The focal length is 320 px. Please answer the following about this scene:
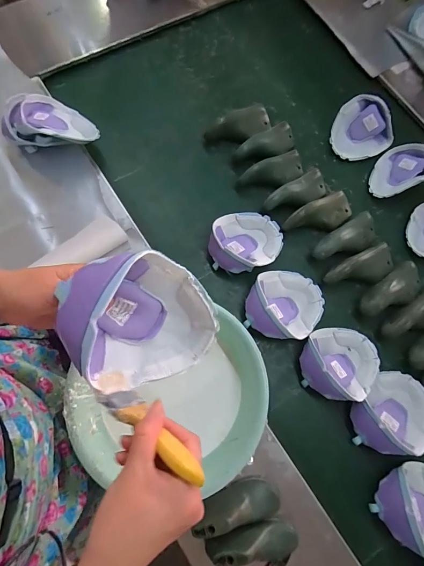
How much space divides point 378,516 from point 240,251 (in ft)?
1.810

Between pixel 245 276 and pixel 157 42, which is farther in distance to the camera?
pixel 157 42

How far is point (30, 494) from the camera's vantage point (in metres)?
0.347

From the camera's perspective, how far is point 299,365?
650 mm

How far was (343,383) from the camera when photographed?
1.990 ft

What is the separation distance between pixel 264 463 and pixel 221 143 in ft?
2.344

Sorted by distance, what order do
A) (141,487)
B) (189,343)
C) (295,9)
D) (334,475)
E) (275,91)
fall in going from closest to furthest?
(141,487) → (189,343) → (334,475) → (275,91) → (295,9)

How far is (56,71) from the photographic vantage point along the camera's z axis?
30.85 inches

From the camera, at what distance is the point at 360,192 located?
0.781 meters

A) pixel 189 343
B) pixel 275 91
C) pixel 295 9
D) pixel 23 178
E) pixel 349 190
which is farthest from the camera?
pixel 295 9

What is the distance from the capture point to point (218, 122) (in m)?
0.741

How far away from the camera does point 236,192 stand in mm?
774

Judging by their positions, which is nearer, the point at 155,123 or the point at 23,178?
the point at 23,178

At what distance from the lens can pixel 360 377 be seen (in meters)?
0.639

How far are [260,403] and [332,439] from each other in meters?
0.229

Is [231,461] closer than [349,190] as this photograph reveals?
Yes

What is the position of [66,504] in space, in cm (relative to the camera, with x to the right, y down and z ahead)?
(-20.5, 31.1, 44.7)

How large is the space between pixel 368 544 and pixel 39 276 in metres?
0.716

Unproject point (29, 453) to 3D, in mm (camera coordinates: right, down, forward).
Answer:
(-204, 190, 356)

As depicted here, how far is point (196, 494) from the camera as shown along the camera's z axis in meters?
0.246

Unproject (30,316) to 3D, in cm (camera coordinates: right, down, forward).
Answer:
(-18.5, 3.4, 32.3)

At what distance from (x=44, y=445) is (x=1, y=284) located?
0.757ft

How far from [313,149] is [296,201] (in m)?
0.193
